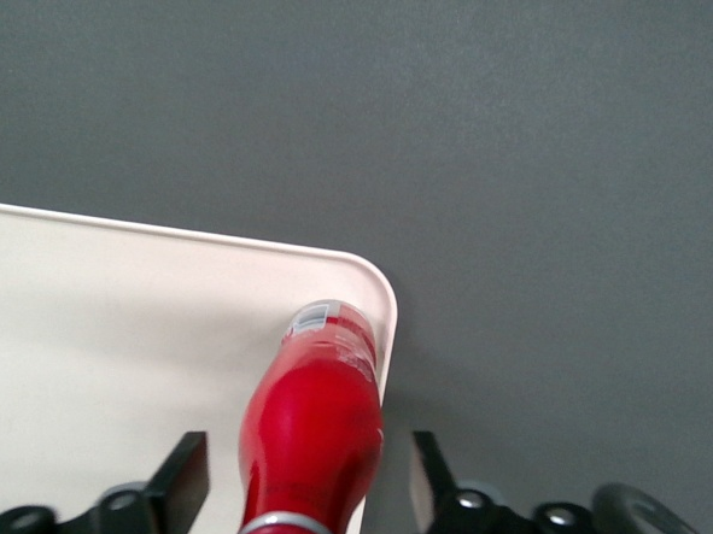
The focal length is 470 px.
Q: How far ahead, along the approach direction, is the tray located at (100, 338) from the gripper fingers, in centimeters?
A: 12.4 centimeters
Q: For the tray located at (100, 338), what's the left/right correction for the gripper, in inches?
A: 5.1 inches left
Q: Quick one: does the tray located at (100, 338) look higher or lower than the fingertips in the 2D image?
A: higher
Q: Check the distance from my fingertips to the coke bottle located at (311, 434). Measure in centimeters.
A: 3.8 centimeters
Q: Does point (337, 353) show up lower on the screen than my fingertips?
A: no
